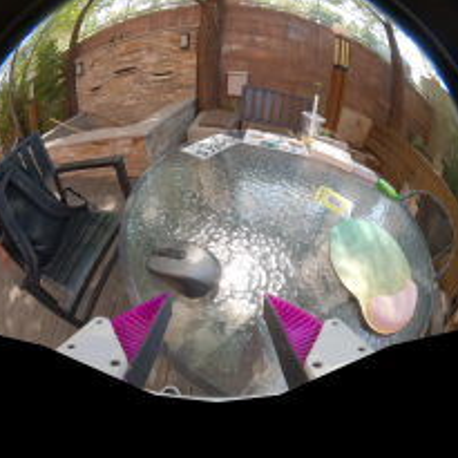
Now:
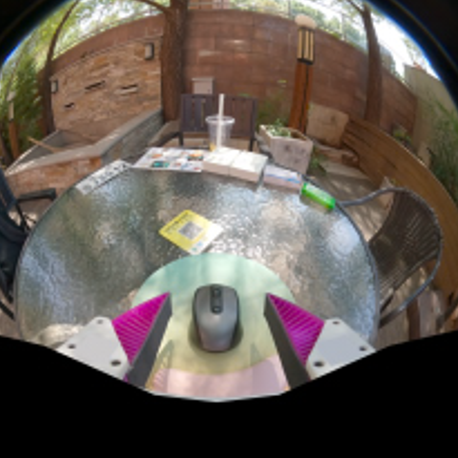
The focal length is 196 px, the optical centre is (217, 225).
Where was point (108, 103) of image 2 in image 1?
[139, 89]
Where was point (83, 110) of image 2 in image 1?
[111, 94]
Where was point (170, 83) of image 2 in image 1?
[206, 74]
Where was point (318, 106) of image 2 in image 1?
[346, 109]
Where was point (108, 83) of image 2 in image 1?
[140, 69]
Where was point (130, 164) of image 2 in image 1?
[239, 139]
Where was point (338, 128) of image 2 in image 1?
[362, 132]
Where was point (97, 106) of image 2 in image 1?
[126, 90]
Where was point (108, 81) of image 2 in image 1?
[140, 67]
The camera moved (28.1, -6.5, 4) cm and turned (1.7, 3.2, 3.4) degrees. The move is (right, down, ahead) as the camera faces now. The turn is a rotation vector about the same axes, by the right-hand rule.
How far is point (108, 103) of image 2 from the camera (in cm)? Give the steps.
In image 1: (139, 89)
Lens distortion: too large to triangulate
Estimated depth ≈ 256.1 cm
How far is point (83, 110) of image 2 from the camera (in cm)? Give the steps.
In image 1: (111, 94)
Lens distortion: too large to triangulate
Estimated depth ≈ 257.0 cm
